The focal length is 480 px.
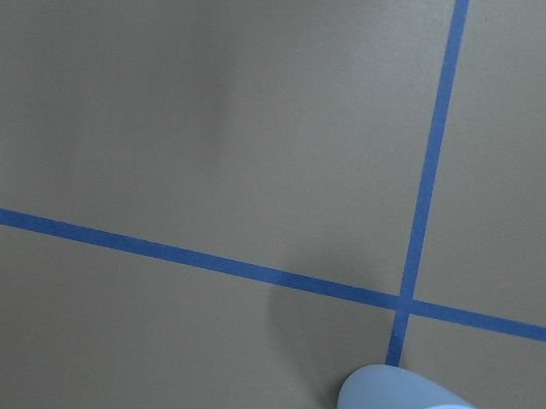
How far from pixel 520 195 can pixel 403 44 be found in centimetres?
13.8

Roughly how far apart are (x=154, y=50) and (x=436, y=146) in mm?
208

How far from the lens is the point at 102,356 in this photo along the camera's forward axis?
0.315 m

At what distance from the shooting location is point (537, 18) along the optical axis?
1.176 feet

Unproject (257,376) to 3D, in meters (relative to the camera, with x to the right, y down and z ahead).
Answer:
(-0.011, 0.117, 0.328)

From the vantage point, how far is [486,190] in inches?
13.82

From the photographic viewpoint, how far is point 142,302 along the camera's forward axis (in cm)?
31.9

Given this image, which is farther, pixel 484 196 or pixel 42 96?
pixel 484 196

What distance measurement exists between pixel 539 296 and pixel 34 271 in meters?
0.351

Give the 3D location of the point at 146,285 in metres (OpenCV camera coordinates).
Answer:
(-0.085, 0.054, 0.320)

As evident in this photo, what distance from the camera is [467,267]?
13.70 inches

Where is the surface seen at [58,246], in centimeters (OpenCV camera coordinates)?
(-14.2, 2.8, 31.4)

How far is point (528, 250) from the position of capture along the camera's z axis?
1.161ft

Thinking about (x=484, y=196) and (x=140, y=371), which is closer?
(x=140, y=371)

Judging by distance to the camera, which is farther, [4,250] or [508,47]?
[508,47]

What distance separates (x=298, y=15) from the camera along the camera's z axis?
337 mm

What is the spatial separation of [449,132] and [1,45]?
312 millimetres

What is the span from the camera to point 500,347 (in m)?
0.350

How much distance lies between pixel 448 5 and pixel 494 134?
0.323 ft

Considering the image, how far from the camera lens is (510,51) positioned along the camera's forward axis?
13.99 inches

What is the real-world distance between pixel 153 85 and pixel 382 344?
23.8cm
